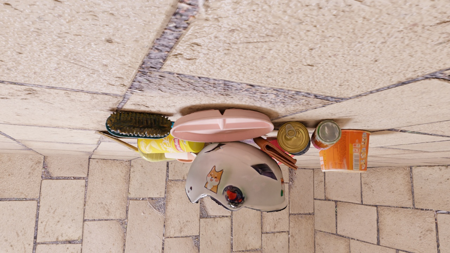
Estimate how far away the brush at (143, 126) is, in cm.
72.6
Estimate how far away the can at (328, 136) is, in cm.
79.3
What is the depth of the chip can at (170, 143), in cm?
93.4
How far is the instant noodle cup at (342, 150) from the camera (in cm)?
92.0
